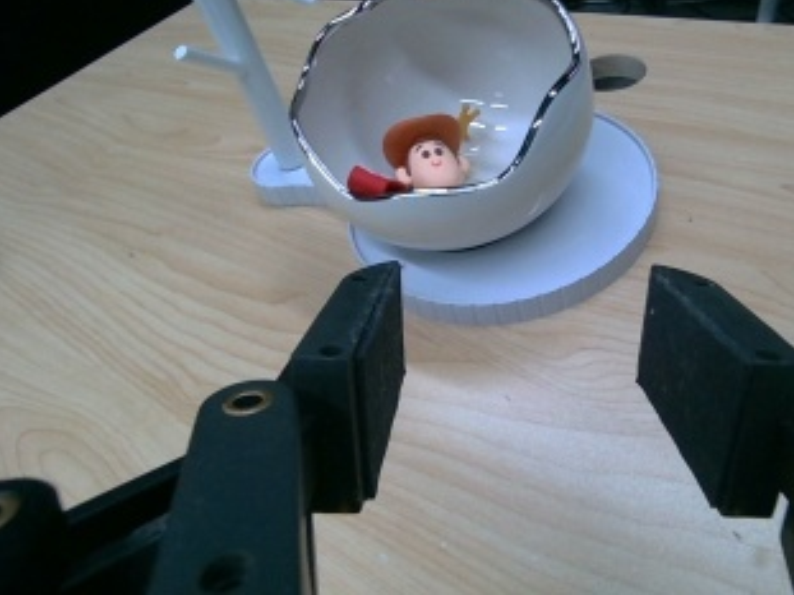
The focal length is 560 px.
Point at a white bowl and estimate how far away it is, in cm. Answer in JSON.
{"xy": [448, 44], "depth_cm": 29.1}
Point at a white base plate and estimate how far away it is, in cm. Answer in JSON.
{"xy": [511, 282], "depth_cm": 25.7}
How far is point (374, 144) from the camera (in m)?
0.30
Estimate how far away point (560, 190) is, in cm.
24.4
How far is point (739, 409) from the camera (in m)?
0.07
